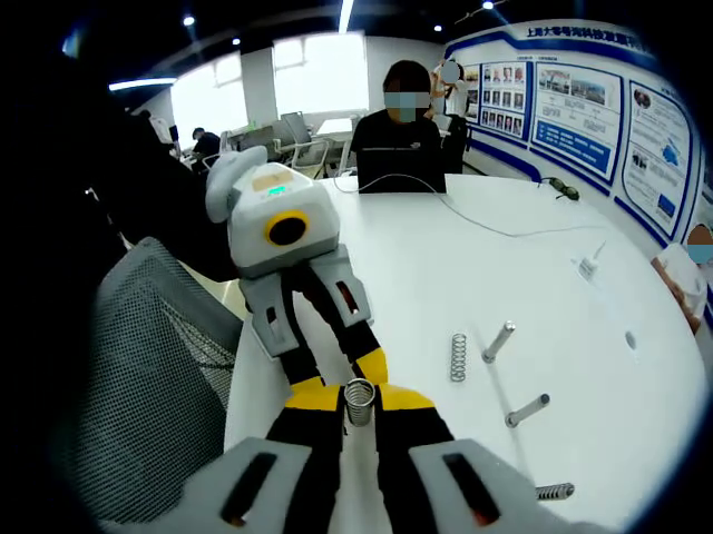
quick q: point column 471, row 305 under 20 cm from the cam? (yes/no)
No.

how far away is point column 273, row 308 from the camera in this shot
15.4 cm.

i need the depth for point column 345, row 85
326.3 cm.

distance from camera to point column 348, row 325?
15.5 cm.

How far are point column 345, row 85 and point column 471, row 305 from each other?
465.0 cm.

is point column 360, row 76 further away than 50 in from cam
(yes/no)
Yes.

